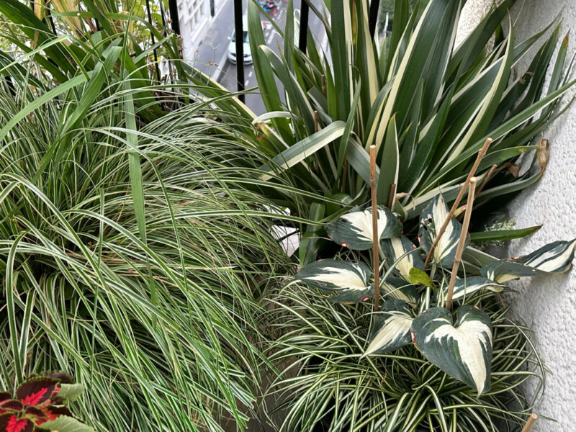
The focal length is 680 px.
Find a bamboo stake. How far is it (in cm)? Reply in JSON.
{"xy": [374, 229], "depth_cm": 102.2}
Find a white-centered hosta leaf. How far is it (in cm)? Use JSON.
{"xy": [457, 343], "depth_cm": 99.5}
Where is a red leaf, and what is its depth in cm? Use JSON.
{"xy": [35, 391], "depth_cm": 85.7}
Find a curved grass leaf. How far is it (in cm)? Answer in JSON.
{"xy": [304, 149], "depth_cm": 134.1}
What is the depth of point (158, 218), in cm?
116.8
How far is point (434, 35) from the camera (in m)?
1.303
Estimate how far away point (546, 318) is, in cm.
115.8
